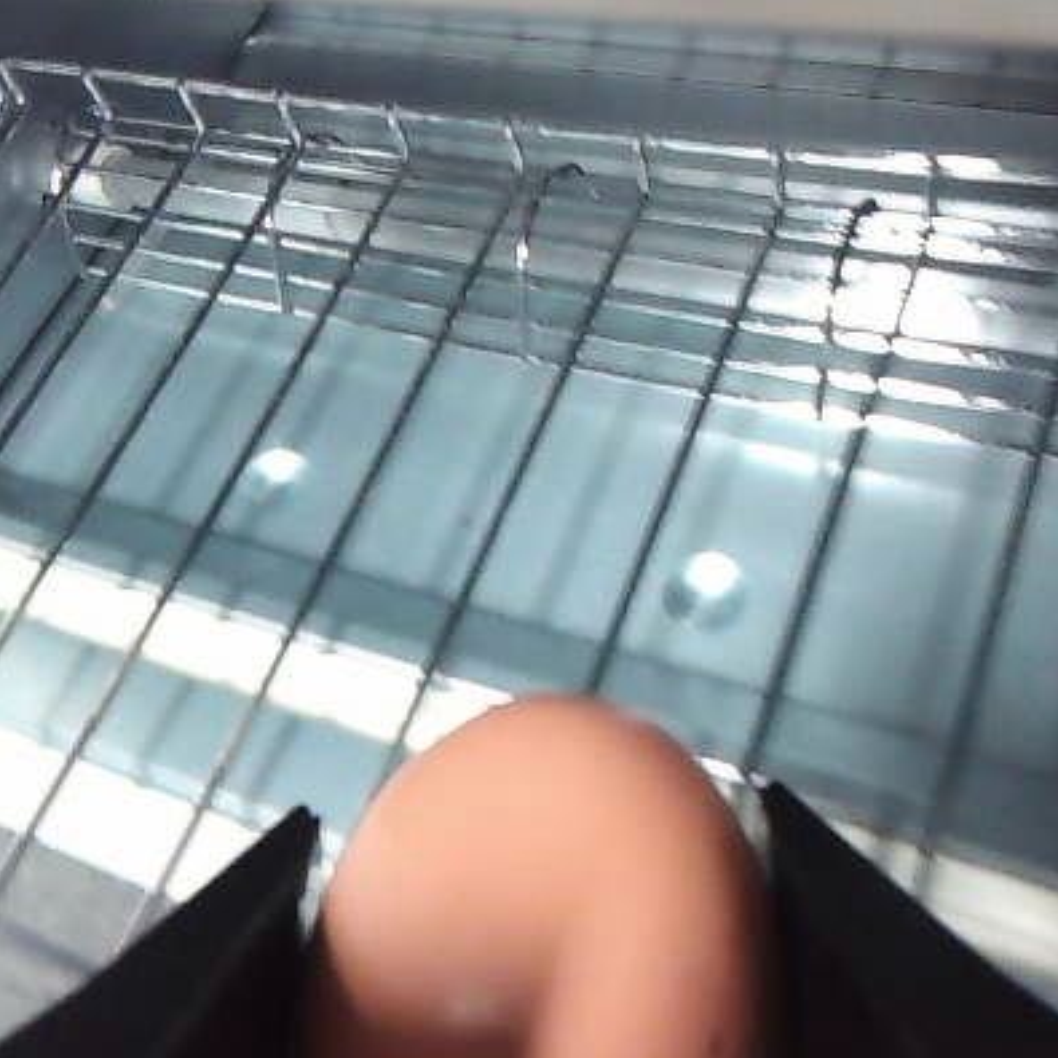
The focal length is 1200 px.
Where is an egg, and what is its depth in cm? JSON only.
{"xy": [542, 976], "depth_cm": 9.1}
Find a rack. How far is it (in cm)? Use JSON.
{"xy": [965, 333], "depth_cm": 25.1}
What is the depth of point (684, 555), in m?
0.241
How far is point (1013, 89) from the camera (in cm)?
27.5
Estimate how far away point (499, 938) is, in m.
0.092
